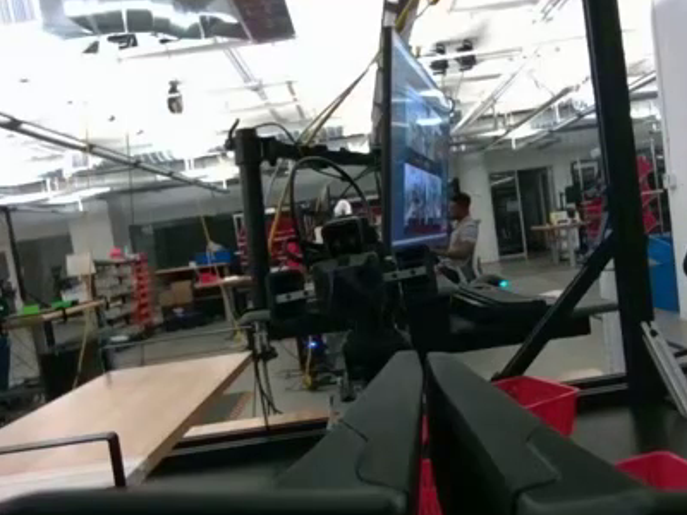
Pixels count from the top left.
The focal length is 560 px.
deeper object, the spot at pixel (297, 472) vs the spot at pixel (57, 251) - the spot at pixel (57, 251)
true distance the spot at pixel (90, 189) to the spot at pixel (297, 472) - 5.16 meters
the spot at pixel (234, 18) or the spot at pixel (545, 246) farther away - the spot at pixel (545, 246)
the spot at pixel (36, 241) distance from lens - 4.60 meters
lens-to-spot at pixel (90, 189) distance - 4.74 meters
the spot at pixel (181, 239) distance to camera - 4.77 meters
